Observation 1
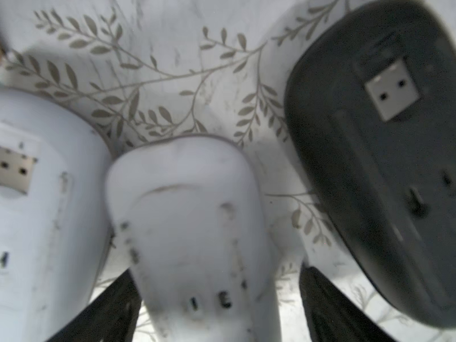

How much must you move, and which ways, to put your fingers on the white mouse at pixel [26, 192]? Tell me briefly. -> Approximately 0.067 m to the left, 0.052 m up and 0.009 m back.
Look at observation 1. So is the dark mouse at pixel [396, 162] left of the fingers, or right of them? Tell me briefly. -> The answer is right.
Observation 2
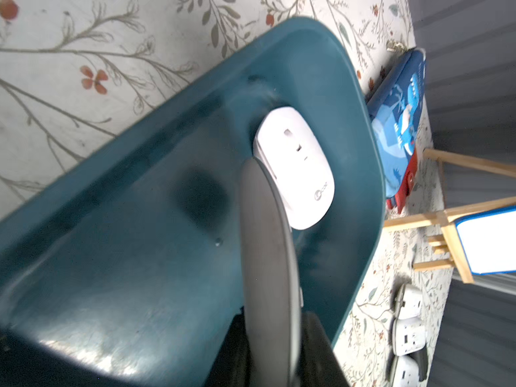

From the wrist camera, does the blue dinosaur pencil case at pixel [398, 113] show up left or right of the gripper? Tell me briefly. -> Easy: right.
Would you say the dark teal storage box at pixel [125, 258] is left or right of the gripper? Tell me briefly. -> The answer is left.
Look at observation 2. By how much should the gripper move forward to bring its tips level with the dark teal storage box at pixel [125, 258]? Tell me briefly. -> Roughly 0.032 m.
